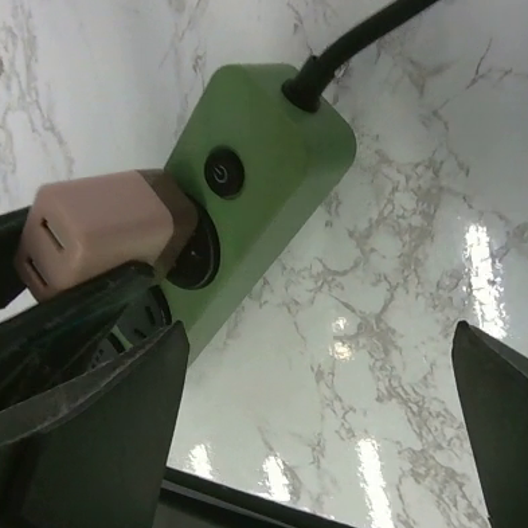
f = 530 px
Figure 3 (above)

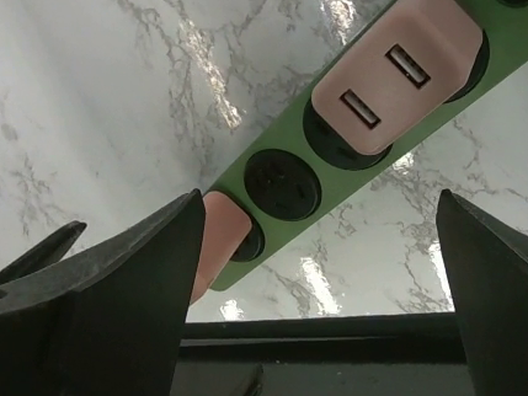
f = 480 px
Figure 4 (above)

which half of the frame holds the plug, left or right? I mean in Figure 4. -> Right
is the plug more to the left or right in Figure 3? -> Left
